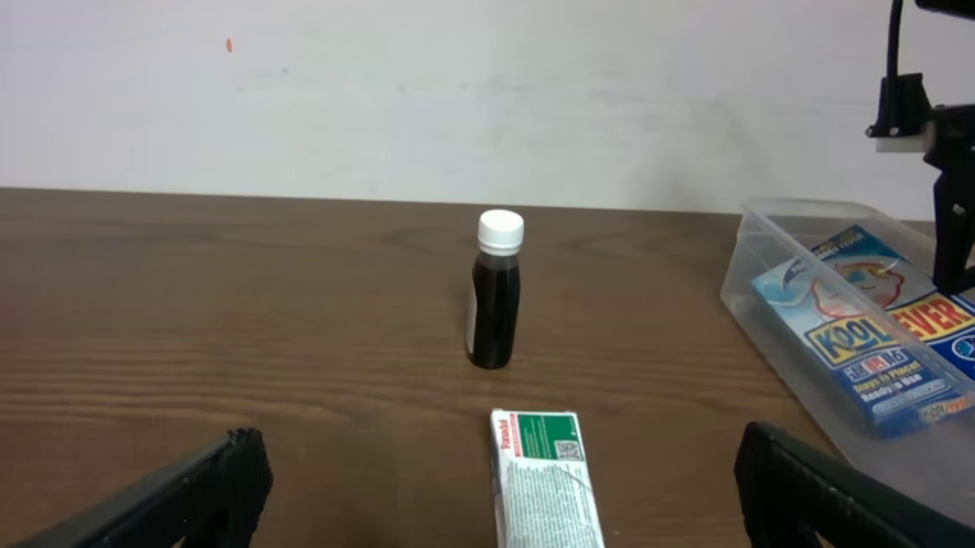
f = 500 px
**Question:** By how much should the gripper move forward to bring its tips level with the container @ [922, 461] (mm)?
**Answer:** 124

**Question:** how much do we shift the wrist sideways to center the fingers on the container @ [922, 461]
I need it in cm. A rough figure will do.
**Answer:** right 23

